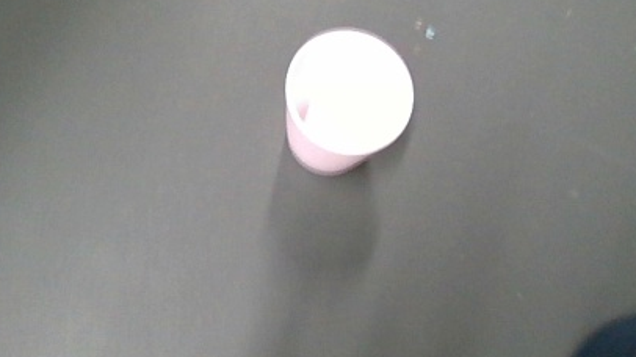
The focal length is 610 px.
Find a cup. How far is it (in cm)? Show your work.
Position in the image: (348, 90)
Edge pixels: (287, 101), (412, 101)
Size in pixels = 412 − 287 = 125 px
Actual size ≈ 7.8 cm
Depth = focal length × actual size ÷ size in pixels = 610 × 7.8 ÷ 125 = 38.1 cm
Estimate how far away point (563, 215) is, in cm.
45.9
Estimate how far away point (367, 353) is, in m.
0.405
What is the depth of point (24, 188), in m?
0.380
